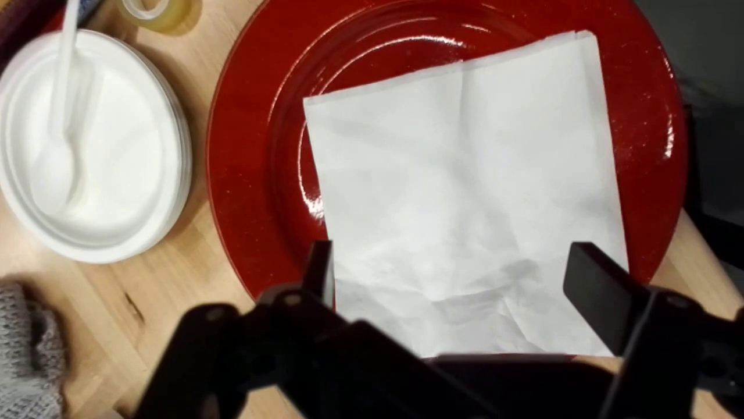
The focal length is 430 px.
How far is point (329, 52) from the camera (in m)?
0.25
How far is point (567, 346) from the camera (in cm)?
23.2
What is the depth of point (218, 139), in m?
0.26
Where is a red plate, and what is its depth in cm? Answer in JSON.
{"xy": [240, 152], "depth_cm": 26.3}
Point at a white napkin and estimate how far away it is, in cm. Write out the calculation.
Pixel: (464, 173)
Opposite edges: (327, 232), (618, 190)
Size in pixels = √((618 − 327)² + (232 − 190)²) = 294 px
Physical size ≈ 16.4 cm
Distance from the camera = focal length × physical size ÷ size in pixels = 430 × 16.4 ÷ 294 = 24.0 cm
